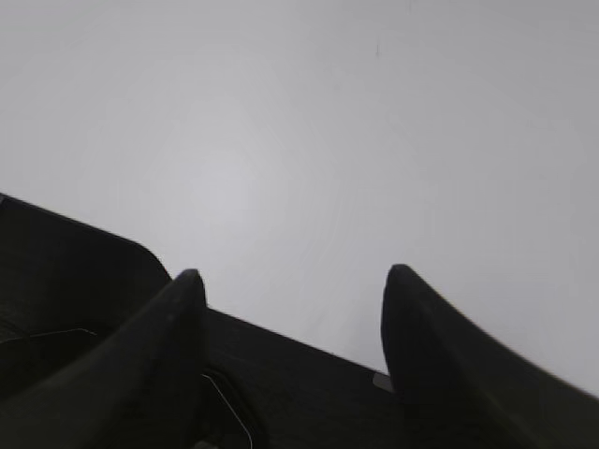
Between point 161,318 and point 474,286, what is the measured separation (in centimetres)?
26.3

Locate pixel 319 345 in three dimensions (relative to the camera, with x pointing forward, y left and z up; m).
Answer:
(0.296, -0.012, -0.089)

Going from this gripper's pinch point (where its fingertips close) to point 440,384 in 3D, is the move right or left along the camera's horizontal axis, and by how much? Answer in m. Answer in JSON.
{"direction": "right", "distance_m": 0.026}

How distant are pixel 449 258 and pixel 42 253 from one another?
1.014 meters

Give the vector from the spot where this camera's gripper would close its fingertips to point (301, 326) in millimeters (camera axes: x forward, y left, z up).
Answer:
(179, -1, -53)

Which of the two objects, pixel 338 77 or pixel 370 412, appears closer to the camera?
pixel 338 77

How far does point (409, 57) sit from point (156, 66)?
0.655 feet

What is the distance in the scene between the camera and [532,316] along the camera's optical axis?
0.303 meters

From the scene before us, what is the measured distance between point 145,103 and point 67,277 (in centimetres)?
83.0

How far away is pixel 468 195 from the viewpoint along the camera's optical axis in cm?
33.0

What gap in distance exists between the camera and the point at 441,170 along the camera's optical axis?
336 millimetres

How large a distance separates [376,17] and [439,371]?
352mm

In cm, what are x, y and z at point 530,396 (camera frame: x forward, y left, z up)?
(6.6, -3.3, -2.7)

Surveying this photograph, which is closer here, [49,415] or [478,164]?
[49,415]

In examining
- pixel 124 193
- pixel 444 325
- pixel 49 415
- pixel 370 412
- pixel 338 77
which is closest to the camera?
pixel 49 415

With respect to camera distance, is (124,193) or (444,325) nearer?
(444,325)

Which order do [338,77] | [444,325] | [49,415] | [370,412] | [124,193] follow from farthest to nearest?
[370,412] > [338,77] > [124,193] > [444,325] > [49,415]

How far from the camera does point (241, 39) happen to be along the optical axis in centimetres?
37.1

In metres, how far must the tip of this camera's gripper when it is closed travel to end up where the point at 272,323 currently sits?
0.187

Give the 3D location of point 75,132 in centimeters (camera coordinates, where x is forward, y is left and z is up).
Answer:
(34.3, 16.8, 5.6)

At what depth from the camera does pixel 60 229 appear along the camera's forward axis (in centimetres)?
107.3

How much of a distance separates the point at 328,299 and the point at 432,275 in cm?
7.2

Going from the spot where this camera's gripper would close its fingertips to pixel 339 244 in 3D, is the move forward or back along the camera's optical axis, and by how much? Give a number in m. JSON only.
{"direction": "forward", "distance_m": 0.197}

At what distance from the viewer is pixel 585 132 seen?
34.7cm

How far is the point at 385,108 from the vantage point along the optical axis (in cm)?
35.2

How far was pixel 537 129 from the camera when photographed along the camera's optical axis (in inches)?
13.68

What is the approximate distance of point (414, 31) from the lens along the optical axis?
0.375m
